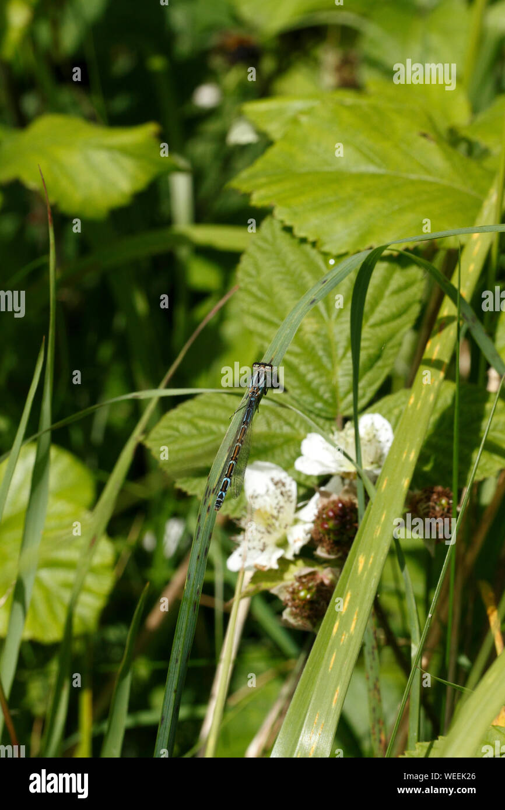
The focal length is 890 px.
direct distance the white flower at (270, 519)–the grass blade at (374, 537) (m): 0.03
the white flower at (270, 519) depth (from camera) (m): 0.20
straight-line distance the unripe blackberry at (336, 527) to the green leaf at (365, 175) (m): 0.11
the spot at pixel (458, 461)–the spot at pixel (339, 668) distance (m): 0.06
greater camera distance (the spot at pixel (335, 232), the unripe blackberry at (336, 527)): spot at pixel (335, 232)
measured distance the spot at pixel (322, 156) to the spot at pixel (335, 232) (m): 0.03
